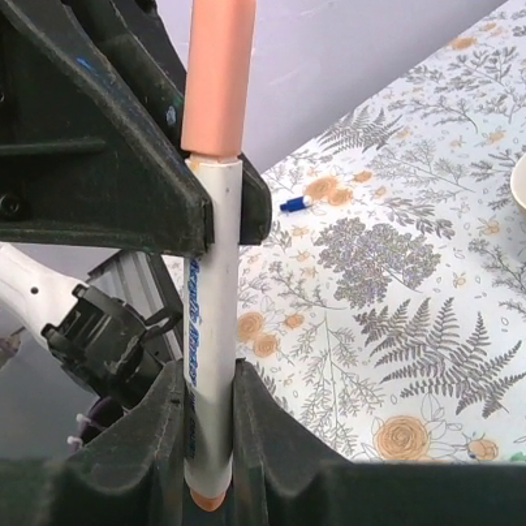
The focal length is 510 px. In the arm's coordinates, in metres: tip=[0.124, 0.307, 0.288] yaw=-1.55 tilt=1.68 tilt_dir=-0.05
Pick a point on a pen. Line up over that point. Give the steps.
Pen: at (223, 13)
Where the gripper would land: (211, 374)
Gap right in the picture ≈ 0.048 m
Gap up in the picture ≈ 0.008 m
Picture right, in the arm's axes = (cos(yaw), sin(yaw)) = (cos(-1.55), sin(-1.55)) = (0.021, -1.000)
Picture up, in the arm's axes = (-sin(yaw), cos(yaw)) = (1.000, 0.021)
Move = gap right × picture right + gap up × picture up = 0.048 × (0.021, -1.000) + 0.008 × (1.000, 0.021) = (0.009, -0.048) m
Target = tip + move = (0.124, 0.307) + (0.009, -0.048) = (0.133, 0.259) m
Distance to move = √(0.009² + (-0.048)²) = 0.049 m
Lined up to begin with (within 0.02 m)? 0.049 ≥ 0.02, so no
